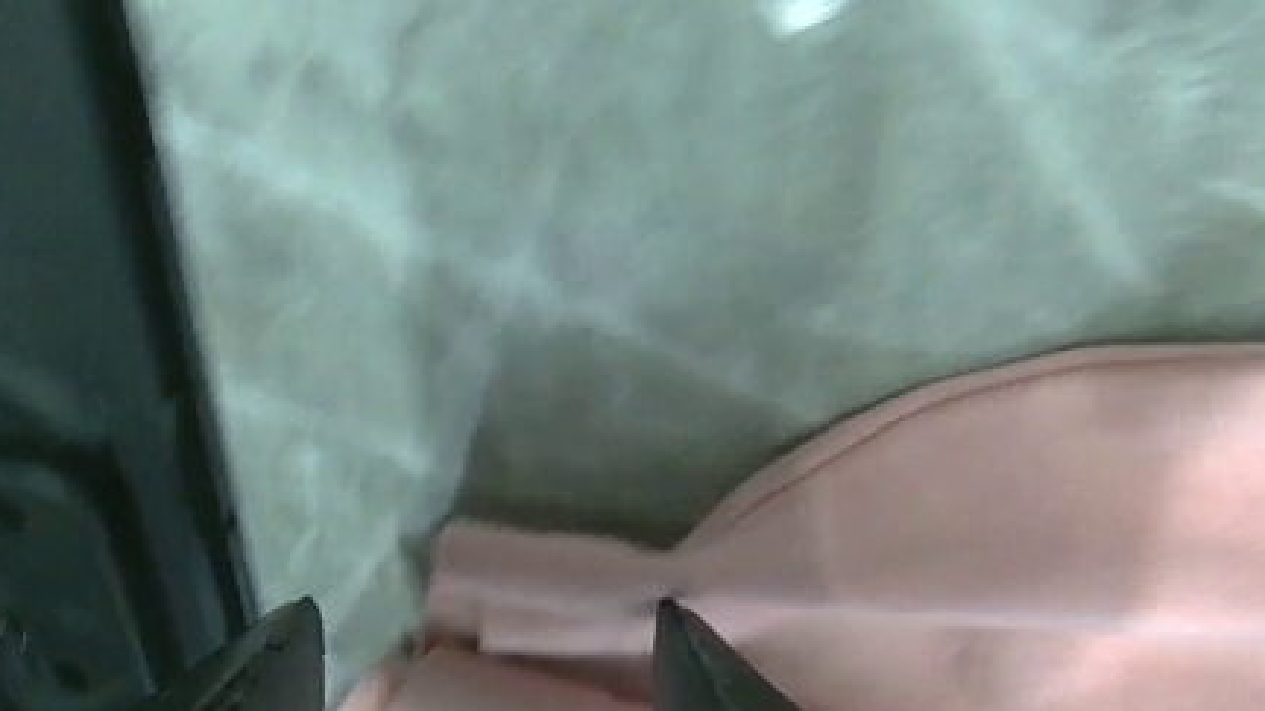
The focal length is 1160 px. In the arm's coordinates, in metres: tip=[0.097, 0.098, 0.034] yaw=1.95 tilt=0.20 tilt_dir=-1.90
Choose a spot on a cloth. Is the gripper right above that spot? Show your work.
Cloth: pixel (1117, 592)
Going straight down, the gripper lands at: (517, 485)
Gap right in the picture ~ 0.084 m
Gap up in the picture ~ -0.001 m
Picture right, in the arm's axes = (cos(yaw), sin(yaw)) = (cos(1.95), sin(1.95)) = (-0.370, 0.929)
Picture up, in the arm's axes = (-sin(yaw), cos(yaw)) = (-0.929, -0.370)
Move = gap right * picture right + gap up * picture up = 0.084 * (-0.370, 0.929) + (-0.001) * (-0.929, -0.370) = (-0.030, 0.078) m
New position = tip + move = (0.097, 0.098) + (-0.030, 0.078) = (0.067, 0.176) m
Length of the move = sqrt((-0.030)**2 + 0.078**2) = 0.084 m
Lined up (within 0.02 m)? 0.084 >= 0.02, so no
